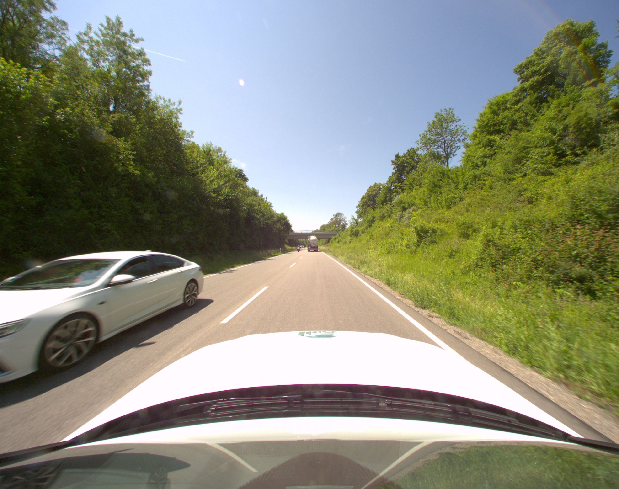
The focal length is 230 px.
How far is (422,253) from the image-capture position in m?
16.1

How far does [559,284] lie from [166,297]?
10390mm

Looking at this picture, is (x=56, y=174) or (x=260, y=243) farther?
(x=260, y=243)

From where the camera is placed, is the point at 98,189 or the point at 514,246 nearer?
the point at 514,246

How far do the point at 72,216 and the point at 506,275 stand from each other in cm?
1768

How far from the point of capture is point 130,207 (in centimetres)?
1315

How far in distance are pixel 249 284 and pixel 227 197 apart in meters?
18.1

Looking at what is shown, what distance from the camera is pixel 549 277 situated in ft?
22.8

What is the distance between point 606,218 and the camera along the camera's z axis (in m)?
6.81

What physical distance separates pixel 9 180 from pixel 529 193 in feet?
80.3

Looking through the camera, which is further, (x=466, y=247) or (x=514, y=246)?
(x=466, y=247)

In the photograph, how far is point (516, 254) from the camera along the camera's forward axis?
8685 mm

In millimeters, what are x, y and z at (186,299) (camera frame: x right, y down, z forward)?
(-3163, 1378, 5751)

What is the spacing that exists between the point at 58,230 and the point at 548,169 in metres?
25.5

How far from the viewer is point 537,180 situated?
1324 centimetres

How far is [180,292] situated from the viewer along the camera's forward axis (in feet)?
17.6

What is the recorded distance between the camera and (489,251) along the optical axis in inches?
394

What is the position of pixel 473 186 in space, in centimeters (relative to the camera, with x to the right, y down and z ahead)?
(1462, -516, 2118)

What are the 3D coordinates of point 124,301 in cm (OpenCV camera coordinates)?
(-317, 97, 388)

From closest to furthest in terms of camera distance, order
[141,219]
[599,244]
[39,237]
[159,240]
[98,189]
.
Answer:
[599,244] < [39,237] < [98,189] < [141,219] < [159,240]

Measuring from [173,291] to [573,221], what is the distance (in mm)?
12119

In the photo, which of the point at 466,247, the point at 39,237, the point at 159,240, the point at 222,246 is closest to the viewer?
the point at 39,237

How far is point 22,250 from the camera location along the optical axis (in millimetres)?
8788
